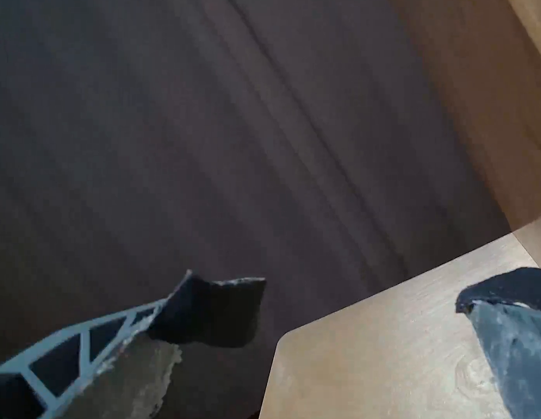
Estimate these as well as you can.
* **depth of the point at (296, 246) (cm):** 113.0
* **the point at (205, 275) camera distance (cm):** 124.5
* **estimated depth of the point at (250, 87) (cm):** 97.9
